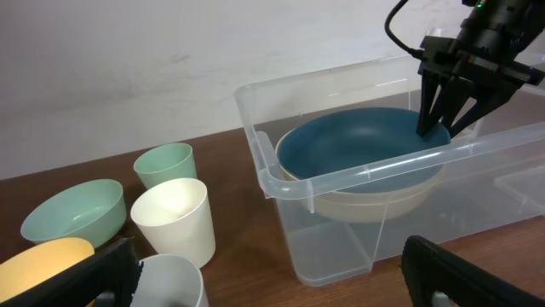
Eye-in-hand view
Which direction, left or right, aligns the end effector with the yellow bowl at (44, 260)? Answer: Left
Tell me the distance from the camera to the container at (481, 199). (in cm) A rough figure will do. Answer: 26 cm
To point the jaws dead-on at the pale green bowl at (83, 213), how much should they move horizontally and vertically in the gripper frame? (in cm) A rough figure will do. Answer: Left: 29 cm, then down: 19 cm
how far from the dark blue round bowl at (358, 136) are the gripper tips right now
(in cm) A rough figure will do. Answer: 36 cm
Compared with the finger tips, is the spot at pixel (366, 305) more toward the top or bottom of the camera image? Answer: Bottom
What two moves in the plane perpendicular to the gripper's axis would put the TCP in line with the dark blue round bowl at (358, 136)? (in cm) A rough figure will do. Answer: Right: 13 cm, then down: 9 cm
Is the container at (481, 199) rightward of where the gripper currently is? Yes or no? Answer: Yes
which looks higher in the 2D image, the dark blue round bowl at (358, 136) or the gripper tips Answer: The dark blue round bowl at (358, 136)
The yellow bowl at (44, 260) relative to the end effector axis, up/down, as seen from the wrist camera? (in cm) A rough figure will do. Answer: Down: 17 cm
